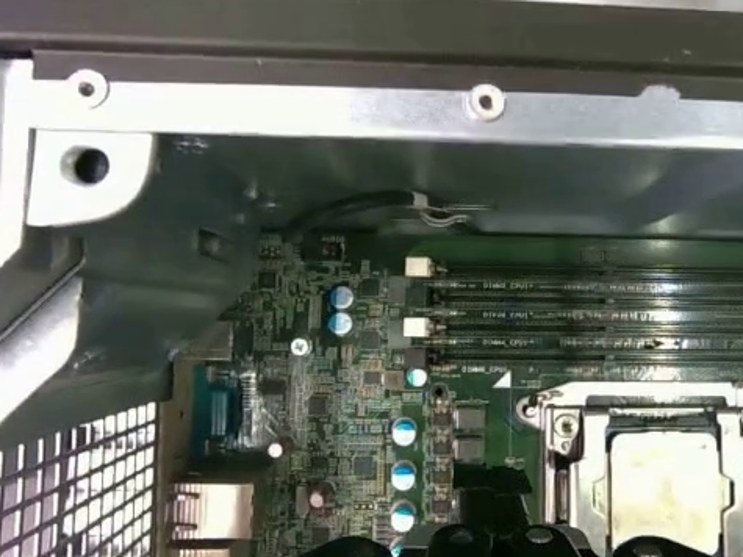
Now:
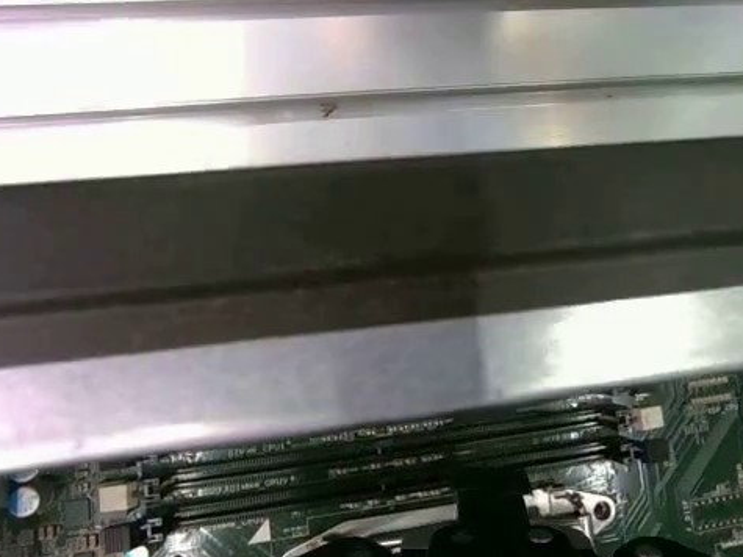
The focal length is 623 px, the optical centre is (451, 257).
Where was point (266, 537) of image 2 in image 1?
[507, 384]
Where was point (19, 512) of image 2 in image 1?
[336, 329]
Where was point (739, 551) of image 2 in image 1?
out of view
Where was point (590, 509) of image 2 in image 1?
out of view
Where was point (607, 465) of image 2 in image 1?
out of view
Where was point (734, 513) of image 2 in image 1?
out of view
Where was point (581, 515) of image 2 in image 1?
out of view
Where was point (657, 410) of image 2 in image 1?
out of view
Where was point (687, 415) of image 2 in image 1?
out of view
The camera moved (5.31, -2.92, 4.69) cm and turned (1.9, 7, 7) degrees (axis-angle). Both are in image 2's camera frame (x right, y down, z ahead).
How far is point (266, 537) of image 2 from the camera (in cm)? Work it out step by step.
In image 1: (507, 384)
Lens distortion: small
With the camera's turn undone = (507, 384) rotated by (-1.9, -7, -7) degrees = (447, 402)
Shift in x = 447 - 266 = 181 px
Pixels from centre = 447 - 451 = -4 px
Depth = (focal length * move right - pixels from centre * move ahead) / shift = (623 * 5.31 - (-4) * 4.69) / 181 = (3308.13 - (-18.76)) / 181 = 3326.89 / 181 = 18.4 cm
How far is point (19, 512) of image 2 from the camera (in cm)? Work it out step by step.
In image 1: (336, 329)
Lens distortion: small
With the camera's turn undone = (336, 329) rotated by (-1.9, -7, -7) degrees = (266, 371)
Shift in x = 266 - 19 = 247 px
Pixels from centre = 266 - 451 = -185 px
Depth = (focal length * move right - pixels from centre * move ahead) / shift = (623 * 5.31 - (-185) * 4.69) / 247 = (3308.13 - (-867.65)) / 247 = 4175.78 / 247 = 16.9 cm
